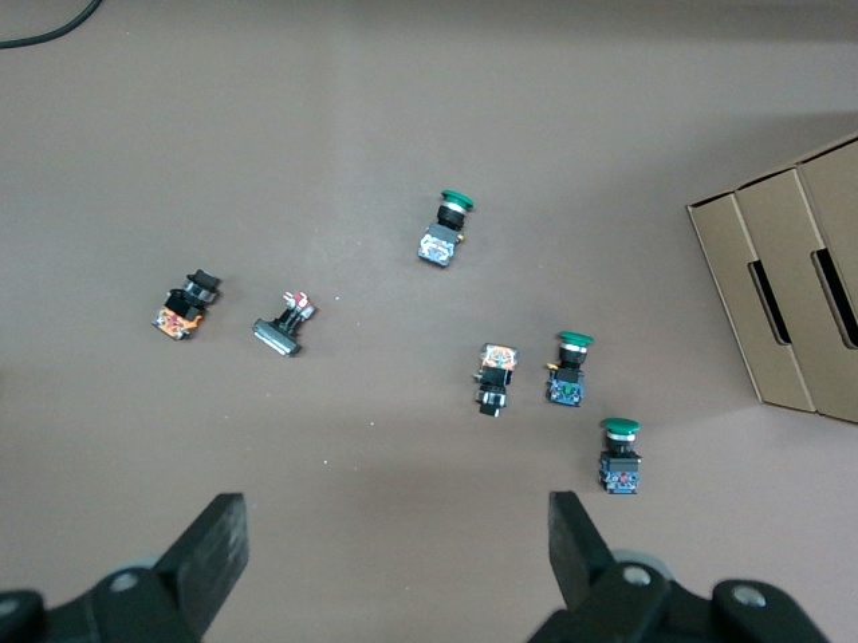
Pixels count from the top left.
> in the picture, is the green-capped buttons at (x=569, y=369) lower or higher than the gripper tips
Higher.
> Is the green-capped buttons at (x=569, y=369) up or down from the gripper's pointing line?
Down.
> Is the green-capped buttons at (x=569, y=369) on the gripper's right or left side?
Right.
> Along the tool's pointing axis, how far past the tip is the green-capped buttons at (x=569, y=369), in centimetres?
39.5 centimetres.
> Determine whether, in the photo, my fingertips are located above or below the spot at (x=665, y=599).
Above.
